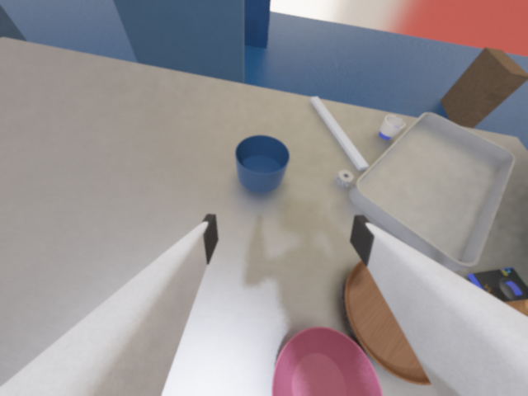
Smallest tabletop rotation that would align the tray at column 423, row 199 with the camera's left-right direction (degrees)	45
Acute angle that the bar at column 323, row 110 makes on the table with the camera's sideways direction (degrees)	74
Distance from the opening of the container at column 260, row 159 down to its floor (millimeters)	48
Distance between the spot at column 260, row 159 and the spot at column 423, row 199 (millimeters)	321
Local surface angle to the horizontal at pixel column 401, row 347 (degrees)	0
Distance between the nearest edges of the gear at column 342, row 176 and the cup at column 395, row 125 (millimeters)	165
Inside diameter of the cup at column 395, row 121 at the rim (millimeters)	40
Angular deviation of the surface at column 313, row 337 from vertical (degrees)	42
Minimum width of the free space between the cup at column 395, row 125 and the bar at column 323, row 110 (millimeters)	86
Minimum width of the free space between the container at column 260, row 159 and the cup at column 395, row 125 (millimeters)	263
